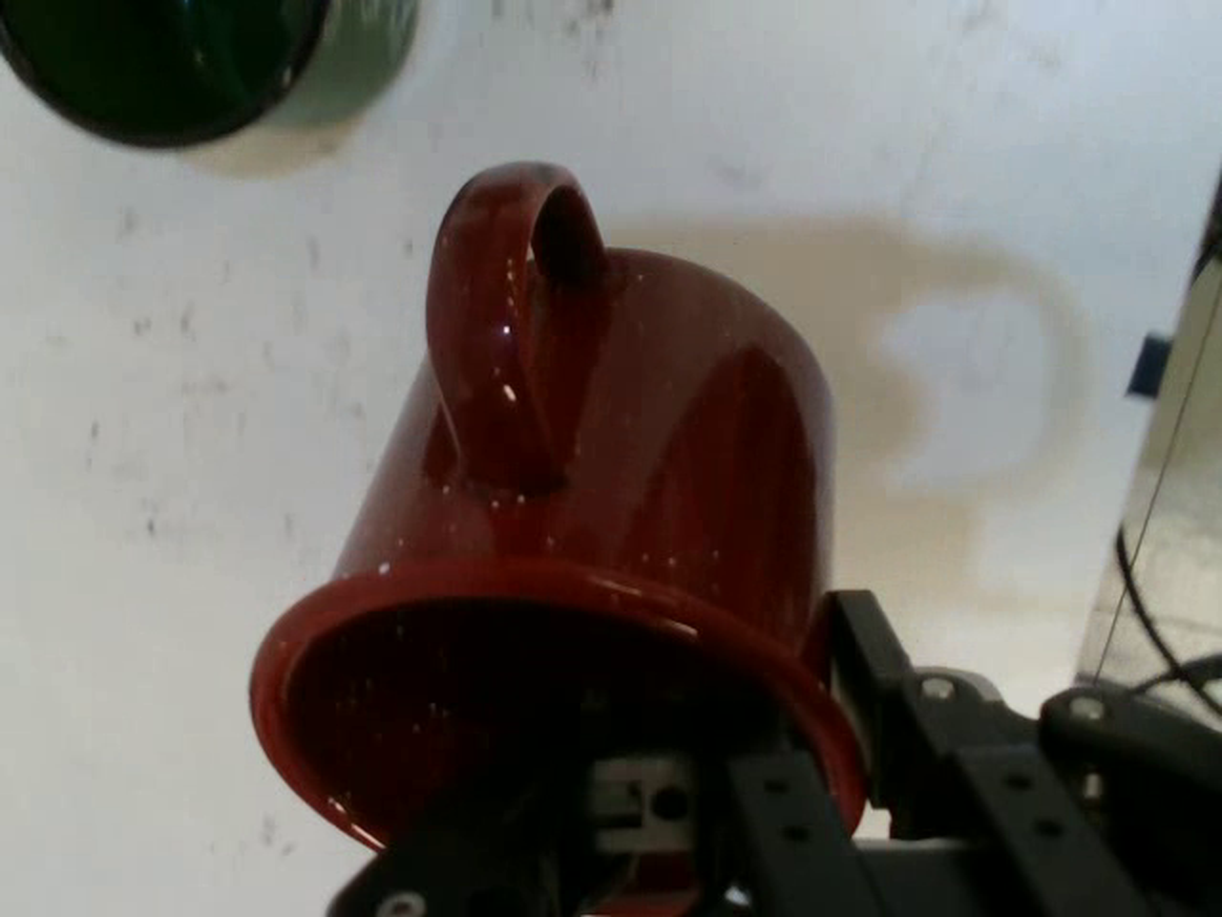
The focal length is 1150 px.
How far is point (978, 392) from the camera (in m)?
0.33
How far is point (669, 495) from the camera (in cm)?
14.3
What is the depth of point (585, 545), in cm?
13.1
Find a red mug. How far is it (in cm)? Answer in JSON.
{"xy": [592, 530], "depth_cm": 13.4}
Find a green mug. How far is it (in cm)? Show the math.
Pixel: (142, 71)
Edges: (18, 73), (394, 73)
Size in pixels = 394 − 18 = 376 px
Actual size ≈ 9.7 cm
Depth = focal length × actual size ÷ size in pixels = 1150 × 9.7 ÷ 376 = 29.7 cm
